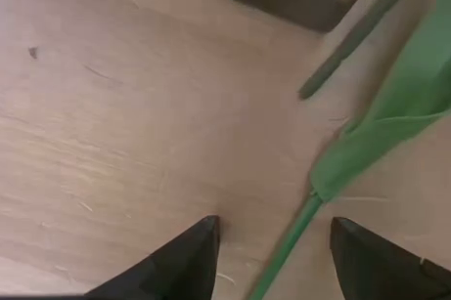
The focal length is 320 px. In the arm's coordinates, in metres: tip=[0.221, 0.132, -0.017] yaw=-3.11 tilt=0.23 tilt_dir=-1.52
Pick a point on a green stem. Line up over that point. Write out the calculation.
Green stem: pixel (277, 255)
Spot straight below the gripper: (277, 226)
Error right in the image ≈ 0.000 m
Error up in the image ≈ -0.010 m
Image right, in the arm's axes = (cos(yaw), sin(yaw)) = (cos(-3.11), sin(-3.11)) = (-1.000, -0.032)
Image up, in the arm's axes = (-sin(yaw), cos(yaw)) = (0.032, -1.000)
Move = error right × image right + error up × image up = 0.000 × (-1.000, -0.032) + (-0.010) × (0.032, -1.000) = (0.000, 0.010) m
Goal = tip + move = (0.221, 0.132) + (0.000, 0.010) = (0.221, 0.142) m
Length of the move = √(0.000² + 0.010²) = 0.010 m
Lined up already (within 0.02 m)? 0.010 < 0.02, so yes
